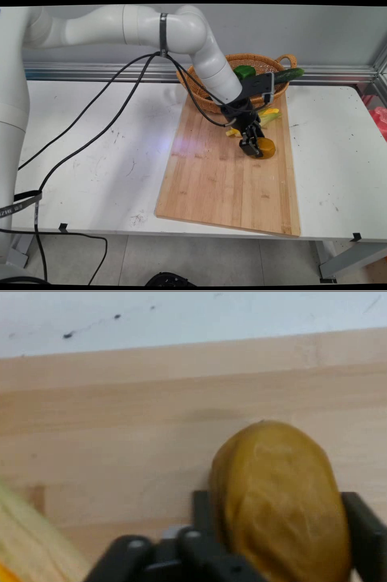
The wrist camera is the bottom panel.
In the depth comparison of pixel (87, 504) and pixel (157, 569), the closer one is pixel (157, 569).
The range from the camera to pixel (70, 470) is 262 mm.
A string stretched from pixel (165, 578) to pixel (70, 470) would measure 143 mm.
Pixel (54, 505) has a depth from the camera of 255 mm.
Pixel (165, 578) has a depth from the camera of 133 mm.
As far as I can tell, pixel (365, 401) is 269 mm from the camera.
In the real scene, pixel (157, 569) and pixel (91, 522) are separated by 130 mm, point to point.
Pixel (91, 522) lies at roughly 252 mm from the camera.
